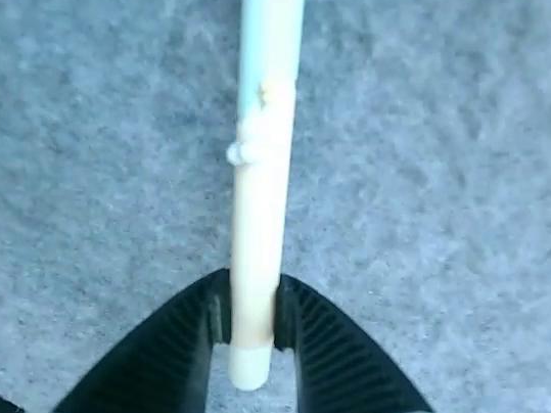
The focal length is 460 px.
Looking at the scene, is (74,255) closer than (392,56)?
No

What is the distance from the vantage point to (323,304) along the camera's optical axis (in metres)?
0.114

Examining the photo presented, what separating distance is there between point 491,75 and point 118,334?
0.515 ft

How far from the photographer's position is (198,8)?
0.112 metres

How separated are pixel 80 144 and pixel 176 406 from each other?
0.084m

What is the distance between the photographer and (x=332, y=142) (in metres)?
0.129

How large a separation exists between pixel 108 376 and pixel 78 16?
85 mm

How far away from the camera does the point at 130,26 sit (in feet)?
0.379

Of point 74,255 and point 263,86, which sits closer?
point 263,86

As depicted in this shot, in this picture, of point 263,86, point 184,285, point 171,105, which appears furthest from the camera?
point 184,285

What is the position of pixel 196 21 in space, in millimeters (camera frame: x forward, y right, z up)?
(113, -19, 45)

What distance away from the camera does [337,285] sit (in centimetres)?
16.0

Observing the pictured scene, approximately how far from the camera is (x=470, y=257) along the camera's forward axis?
0.486ft

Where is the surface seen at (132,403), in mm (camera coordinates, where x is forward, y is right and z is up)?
(83, -25, -35)

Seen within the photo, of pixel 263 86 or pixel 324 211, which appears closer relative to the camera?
pixel 263 86

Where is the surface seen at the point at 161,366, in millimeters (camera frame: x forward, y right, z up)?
(93, -23, -32)

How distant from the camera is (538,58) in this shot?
11.2 cm

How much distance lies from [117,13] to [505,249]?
13.1 cm

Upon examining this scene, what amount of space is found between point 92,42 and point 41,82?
2.0 centimetres

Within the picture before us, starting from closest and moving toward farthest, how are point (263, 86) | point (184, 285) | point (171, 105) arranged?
point (263, 86) → point (171, 105) → point (184, 285)

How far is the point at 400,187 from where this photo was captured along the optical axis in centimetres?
13.6

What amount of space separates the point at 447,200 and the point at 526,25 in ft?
0.168

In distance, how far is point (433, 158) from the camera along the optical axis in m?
0.130
